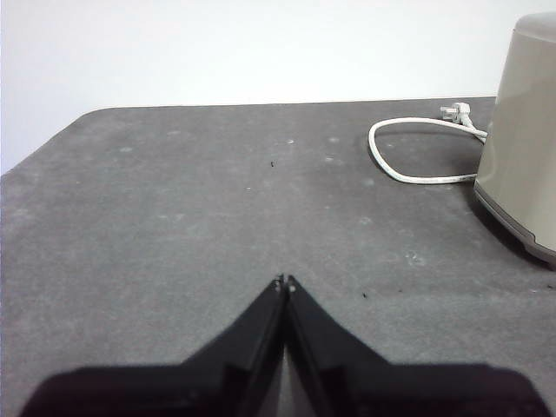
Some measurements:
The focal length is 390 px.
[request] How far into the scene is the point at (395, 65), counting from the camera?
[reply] Its depth is about 75.0cm.
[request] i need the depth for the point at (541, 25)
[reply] About 30.1cm from the camera.
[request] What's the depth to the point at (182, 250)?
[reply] Estimated at 36.7cm.
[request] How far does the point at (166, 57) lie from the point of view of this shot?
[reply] The depth is 72.1cm.
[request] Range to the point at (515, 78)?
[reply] That's 33.3cm.
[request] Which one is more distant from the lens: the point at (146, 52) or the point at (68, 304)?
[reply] The point at (146, 52) sits farther back.
